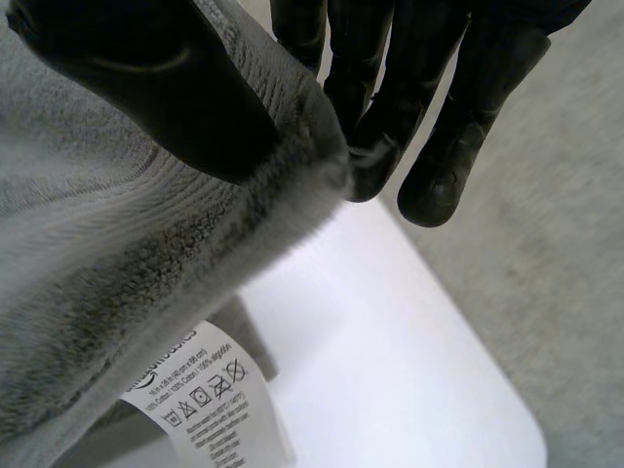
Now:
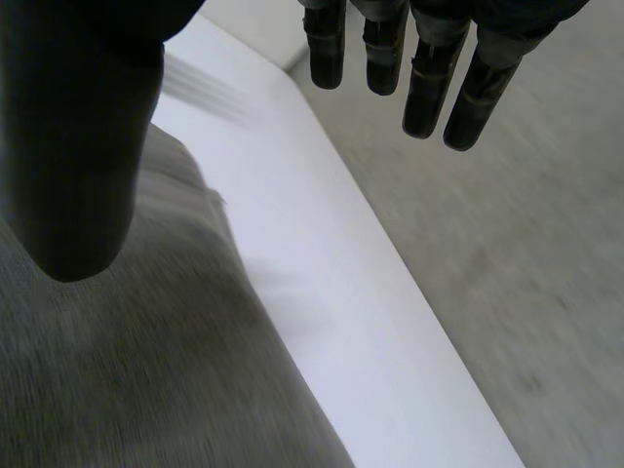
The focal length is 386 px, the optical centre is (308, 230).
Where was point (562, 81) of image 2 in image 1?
out of view
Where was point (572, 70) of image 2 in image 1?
out of view
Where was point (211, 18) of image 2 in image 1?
out of view
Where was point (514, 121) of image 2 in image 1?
out of view
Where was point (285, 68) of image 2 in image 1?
out of view
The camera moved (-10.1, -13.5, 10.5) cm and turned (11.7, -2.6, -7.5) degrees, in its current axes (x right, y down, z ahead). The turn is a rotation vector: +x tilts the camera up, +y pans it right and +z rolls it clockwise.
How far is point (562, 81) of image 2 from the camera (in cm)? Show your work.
Same point in image 1: out of view, so can't triangulate
Estimated depth ~ 56.6 cm
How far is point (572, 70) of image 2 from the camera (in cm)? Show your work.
Same point in image 1: out of view, so can't triangulate
Estimated depth ~ 56.0 cm
